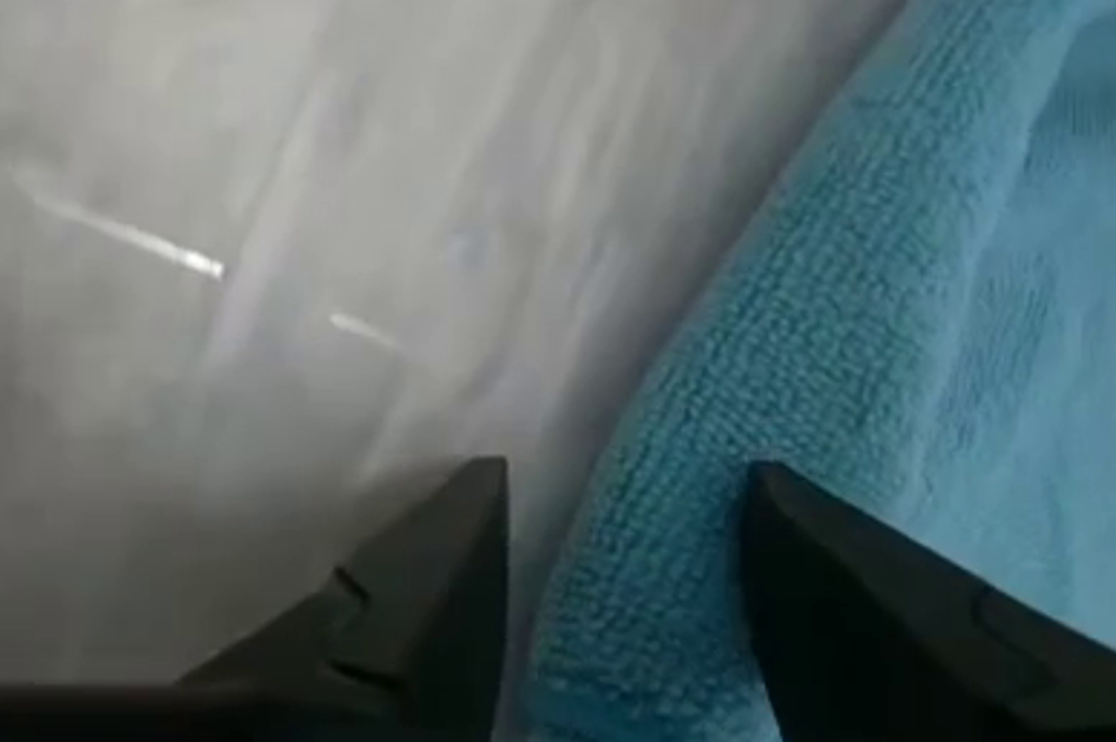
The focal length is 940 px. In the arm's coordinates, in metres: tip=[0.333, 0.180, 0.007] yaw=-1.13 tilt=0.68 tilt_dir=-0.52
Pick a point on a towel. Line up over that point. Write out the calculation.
Towel: at (918, 358)
Spot straight below the gripper: (631, 490)
Gap right in the picture ≈ 0.036 m
Gap up in the picture ≈ 0.015 m
Picture right, in the arm's axes = (cos(yaw), sin(yaw)) = (cos(-1.13), sin(-1.13)) = (0.427, -0.904)
Picture up, in the arm's axes = (-sin(yaw), cos(yaw)) = (0.904, 0.427)
Move = gap right * picture right + gap up * picture up = 0.036 * (0.427, -0.904) + 0.015 * (0.904, 0.427) = (0.029, -0.026) m
Target = tip + move = (0.333, 0.180) + (0.029, -0.026) = (0.362, 0.154) m
Length of the move = sqrt(0.029^2 + (-0.026)^2) = 0.039 m
Lined up before the move (within 0.02 m)? 0.039 >= 0.02, so no
